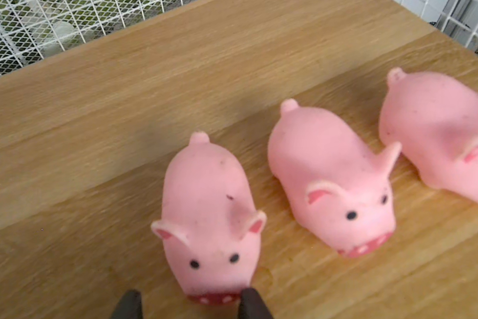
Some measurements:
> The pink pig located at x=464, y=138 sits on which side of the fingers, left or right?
right
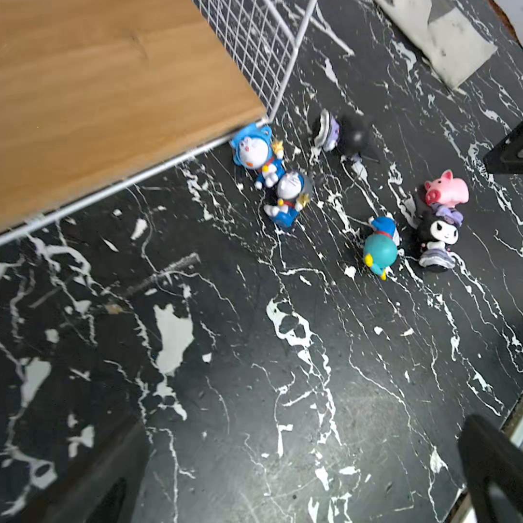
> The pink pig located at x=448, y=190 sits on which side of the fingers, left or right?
right
